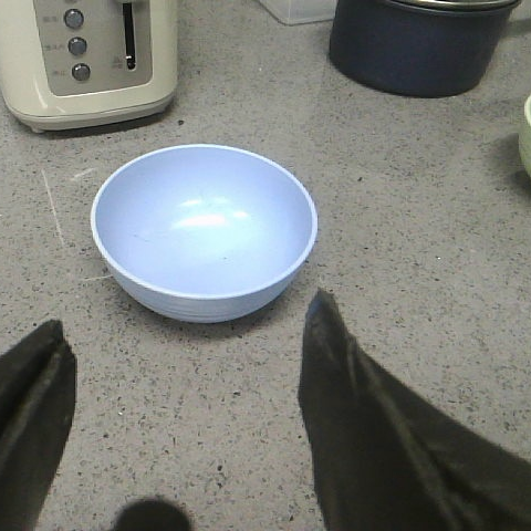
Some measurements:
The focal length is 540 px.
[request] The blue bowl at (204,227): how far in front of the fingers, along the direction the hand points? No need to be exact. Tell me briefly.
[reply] The blue bowl at (204,227) is 258 millimeters ahead.
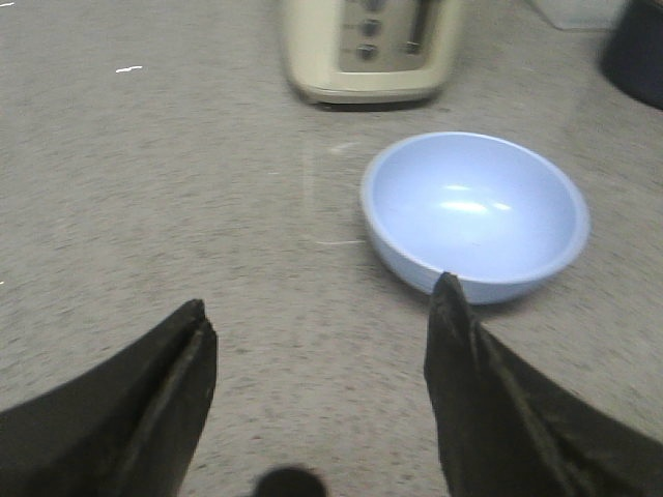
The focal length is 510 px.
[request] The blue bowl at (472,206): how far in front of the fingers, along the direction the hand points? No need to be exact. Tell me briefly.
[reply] The blue bowl at (472,206) is 250 millimeters ahead.
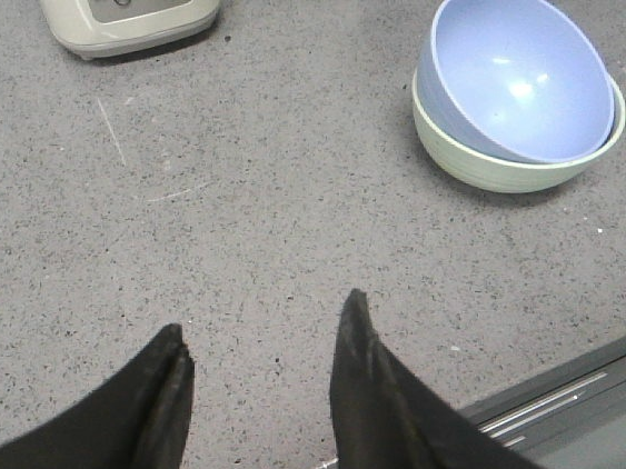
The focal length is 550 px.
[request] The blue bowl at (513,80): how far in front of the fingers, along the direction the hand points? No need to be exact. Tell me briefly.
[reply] The blue bowl at (513,80) is 316 millimeters ahead.
